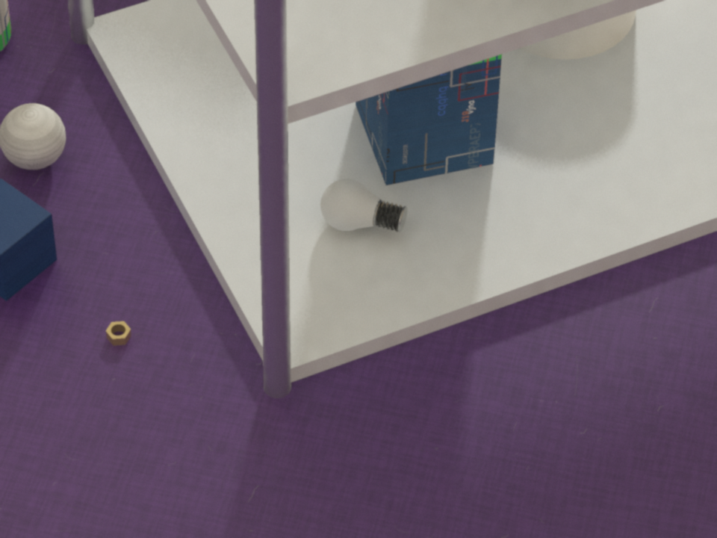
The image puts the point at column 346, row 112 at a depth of 1.7 metres.
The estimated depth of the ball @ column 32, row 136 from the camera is 1.7 metres.
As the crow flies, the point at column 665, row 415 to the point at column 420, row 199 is 0.2 metres.
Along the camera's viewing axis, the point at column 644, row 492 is 1.5 metres out.
